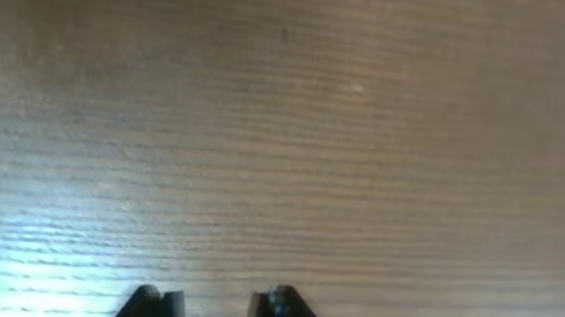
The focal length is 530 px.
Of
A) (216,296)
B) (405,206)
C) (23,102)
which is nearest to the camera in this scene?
(23,102)

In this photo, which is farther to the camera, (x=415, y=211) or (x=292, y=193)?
(x=415, y=211)

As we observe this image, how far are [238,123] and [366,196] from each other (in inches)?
2.60

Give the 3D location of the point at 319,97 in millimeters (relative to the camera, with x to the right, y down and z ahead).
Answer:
(14, -24, 208)

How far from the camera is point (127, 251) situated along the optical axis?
18.7 cm

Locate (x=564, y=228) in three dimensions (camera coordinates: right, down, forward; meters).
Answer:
(0.138, 0.034, 0.281)

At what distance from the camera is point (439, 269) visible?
25.2 cm

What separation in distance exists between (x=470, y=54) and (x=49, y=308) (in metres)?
0.20

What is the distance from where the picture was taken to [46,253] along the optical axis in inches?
6.89

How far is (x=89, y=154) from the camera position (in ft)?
0.57

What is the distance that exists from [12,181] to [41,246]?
0.082 ft

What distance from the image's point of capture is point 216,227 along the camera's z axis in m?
0.20

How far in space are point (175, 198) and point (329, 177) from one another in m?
0.06

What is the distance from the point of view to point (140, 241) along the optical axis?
0.619ft

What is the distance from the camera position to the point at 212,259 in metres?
0.20

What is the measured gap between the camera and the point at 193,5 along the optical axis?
0.18m

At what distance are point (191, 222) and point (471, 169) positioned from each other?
5.11 inches

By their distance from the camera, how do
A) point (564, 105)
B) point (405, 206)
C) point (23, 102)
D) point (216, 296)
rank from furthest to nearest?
point (564, 105) > point (405, 206) > point (216, 296) > point (23, 102)

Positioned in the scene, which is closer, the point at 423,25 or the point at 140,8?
the point at 140,8

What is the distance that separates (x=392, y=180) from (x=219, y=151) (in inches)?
3.11

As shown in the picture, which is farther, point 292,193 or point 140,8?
point 292,193

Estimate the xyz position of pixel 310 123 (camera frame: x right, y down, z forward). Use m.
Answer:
(0.010, -0.014, 0.208)

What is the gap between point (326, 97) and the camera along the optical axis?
20.9cm
